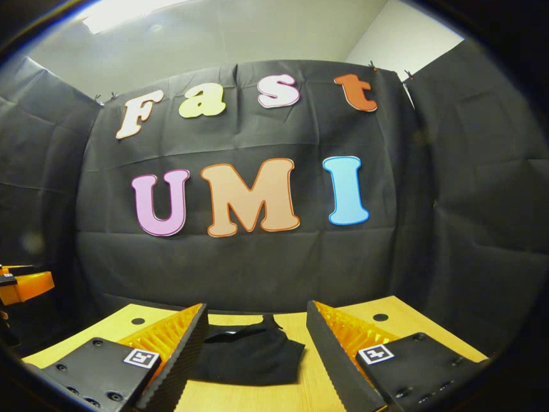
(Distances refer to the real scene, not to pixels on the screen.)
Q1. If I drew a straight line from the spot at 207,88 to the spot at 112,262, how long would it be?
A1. roughly 105.0 centimeters

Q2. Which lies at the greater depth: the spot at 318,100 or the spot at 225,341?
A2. the spot at 318,100

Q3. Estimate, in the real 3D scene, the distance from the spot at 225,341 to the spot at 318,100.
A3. roughly 111.4 centimeters

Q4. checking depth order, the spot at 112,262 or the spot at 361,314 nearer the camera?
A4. the spot at 361,314

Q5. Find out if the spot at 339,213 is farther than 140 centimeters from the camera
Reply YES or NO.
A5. NO

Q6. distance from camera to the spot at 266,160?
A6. roughly 80.6 centimeters

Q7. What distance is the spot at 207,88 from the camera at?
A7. roughly 83.4 centimeters

